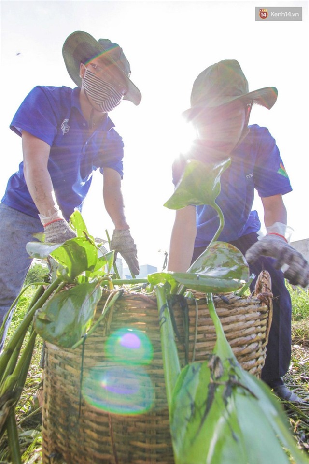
How do the wide-brim hat at (226, 89) and point (70, 168) compare, which is closer to the camera? the wide-brim hat at (226, 89)
Determine the distance from the work glove at (125, 249) to the striped face mask at (101, 92). Roughly is fine. Say it as you would aloud. sixty-four centimetres
Is the striped face mask at (101, 92) more than 180 centimetres from where the picture was taken? (Y/N) N
Let me know whether the work glove at (125, 249) is farther from the camera than 330 centimetres. (Y/N) N
Depth reading at point (206, 229)? Roughly is fine. Say it as you would aloud. one hundred twenty-six centimetres
How far off is the shirt sleeve at (269, 166) from whoever took this picture? Roughly is fine. Say it as you would aloud. one hundred twenty centimetres
